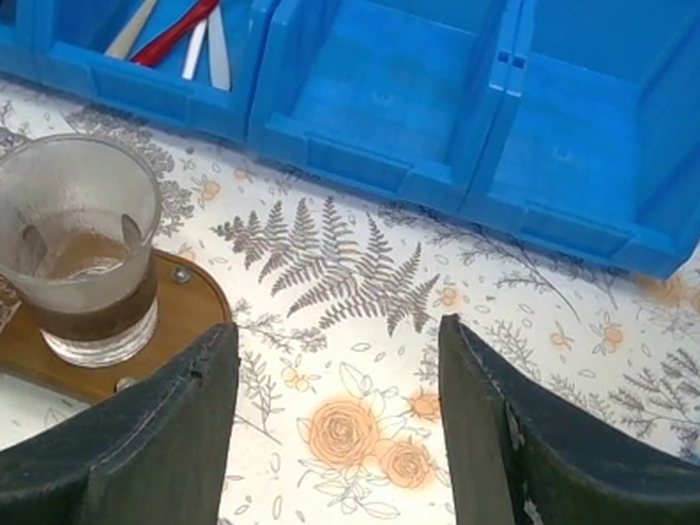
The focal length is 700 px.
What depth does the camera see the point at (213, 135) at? The depth is 48.3 cm.
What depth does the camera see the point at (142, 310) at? The depth is 35.8 cm.
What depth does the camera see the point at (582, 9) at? The depth is 57.2 cm.
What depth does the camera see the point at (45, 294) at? The depth is 30.2 cm.
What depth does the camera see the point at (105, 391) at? The depth is 37.7 cm.
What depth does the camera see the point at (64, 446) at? The depth is 8.2 cm.
